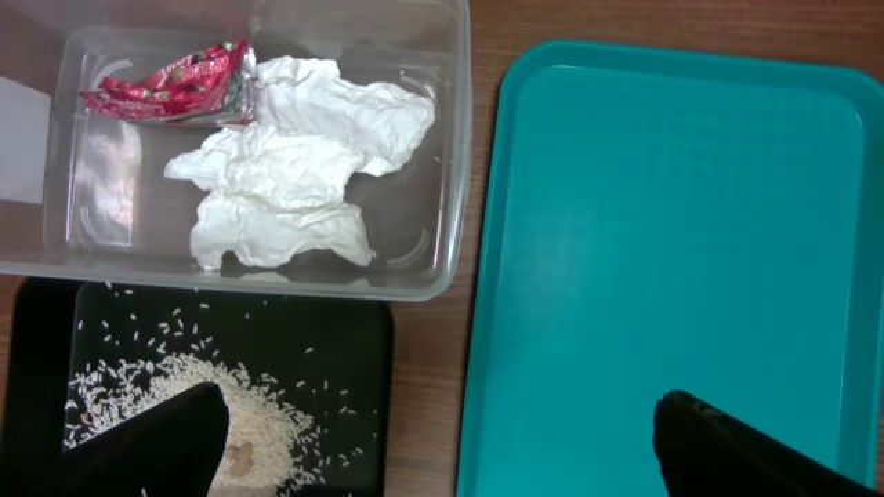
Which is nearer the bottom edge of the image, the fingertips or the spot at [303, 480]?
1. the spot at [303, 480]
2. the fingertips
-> 1.
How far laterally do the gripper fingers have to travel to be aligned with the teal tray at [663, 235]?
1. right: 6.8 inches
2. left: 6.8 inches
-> 1.
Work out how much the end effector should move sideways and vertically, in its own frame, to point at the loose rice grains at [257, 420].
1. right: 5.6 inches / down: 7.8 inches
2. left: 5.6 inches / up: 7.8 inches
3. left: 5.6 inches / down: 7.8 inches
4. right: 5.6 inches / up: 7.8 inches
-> 3.
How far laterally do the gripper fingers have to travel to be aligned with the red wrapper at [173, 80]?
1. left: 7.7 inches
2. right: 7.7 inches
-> 1.
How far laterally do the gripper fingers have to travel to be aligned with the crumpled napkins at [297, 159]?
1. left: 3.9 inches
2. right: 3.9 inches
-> 1.
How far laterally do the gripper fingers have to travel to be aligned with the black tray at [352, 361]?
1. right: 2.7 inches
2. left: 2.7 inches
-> 2.
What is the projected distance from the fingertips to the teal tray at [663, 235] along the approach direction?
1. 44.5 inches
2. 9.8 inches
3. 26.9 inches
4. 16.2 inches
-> 2.
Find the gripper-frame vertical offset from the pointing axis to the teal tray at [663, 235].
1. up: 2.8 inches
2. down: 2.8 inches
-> 2.
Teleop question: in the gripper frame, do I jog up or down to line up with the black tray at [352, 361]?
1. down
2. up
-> 1.
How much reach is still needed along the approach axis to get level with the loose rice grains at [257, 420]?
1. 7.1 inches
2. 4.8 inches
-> 1.
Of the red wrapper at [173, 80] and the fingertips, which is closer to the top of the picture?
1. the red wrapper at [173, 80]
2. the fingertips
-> 1.
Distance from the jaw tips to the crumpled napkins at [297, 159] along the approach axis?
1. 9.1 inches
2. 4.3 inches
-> 1.
